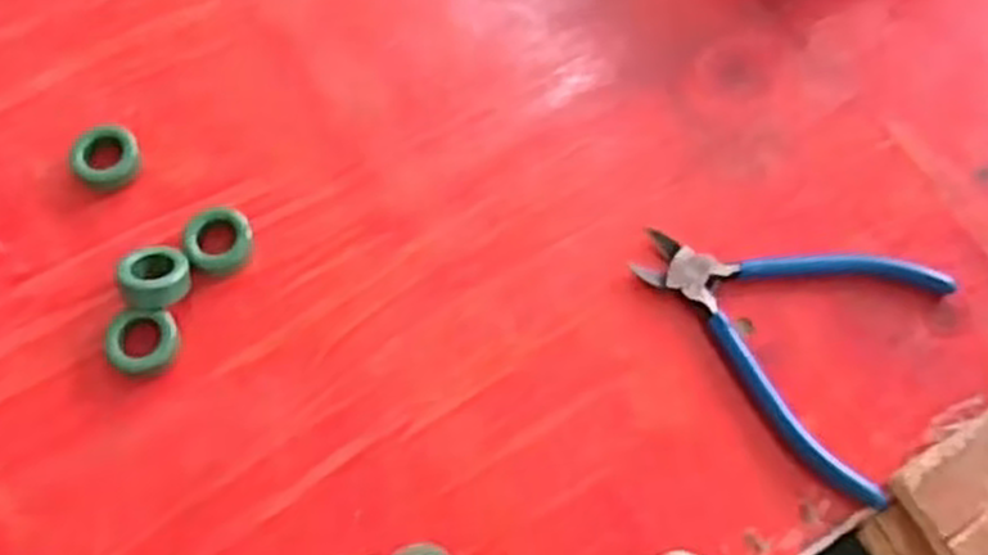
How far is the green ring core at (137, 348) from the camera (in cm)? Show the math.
Edge pixels: (101, 345), (181, 345)
Real span parallel to the image plane ≈ 3.5 cm
Span in pixels = 181 - 101 = 80 px
Focal length ≈ 1030 px
Distance from the camera = focal length * real span / span in pixels = 1030 * 3.5 / 80 = 45.1 cm
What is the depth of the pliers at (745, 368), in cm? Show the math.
Edge pixels: (649, 231), (882, 507)
Real span parallel to the image plane ≈ 16.9 cm
Span in pixels = sqrt((882 - 649)^2 + (507 - 231)^2) = 361 px
Distance from the camera = focal length * real span / span in pixels = 1030 * 16.9 / 361 = 48.2 cm
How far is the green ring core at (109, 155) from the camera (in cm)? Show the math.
Edge pixels: (67, 160), (141, 160)
Real span parallel to the image plane ≈ 3.6 cm
Span in pixels = 141 - 67 = 74 px
Distance from the camera = focal length * real span / span in pixels = 1030 * 3.6 / 74 = 50.1 cm
